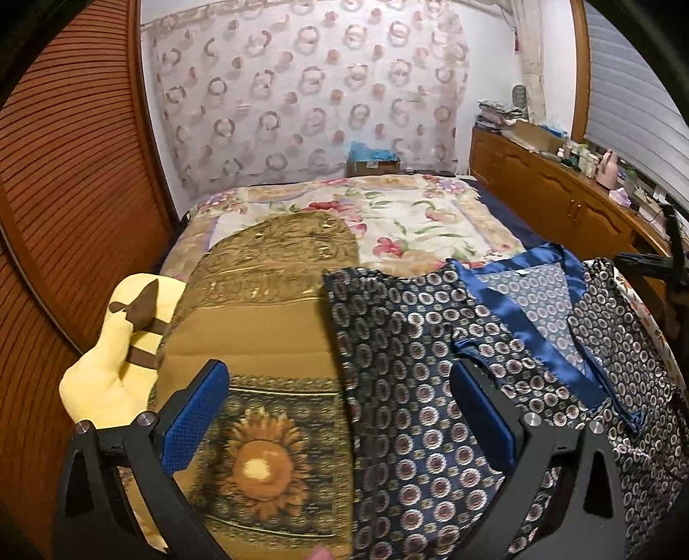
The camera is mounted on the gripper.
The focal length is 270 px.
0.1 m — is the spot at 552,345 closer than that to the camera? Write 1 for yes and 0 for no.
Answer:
0
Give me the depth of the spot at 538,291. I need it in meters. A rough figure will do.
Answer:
0.26 m
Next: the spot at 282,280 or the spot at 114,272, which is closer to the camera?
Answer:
the spot at 282,280
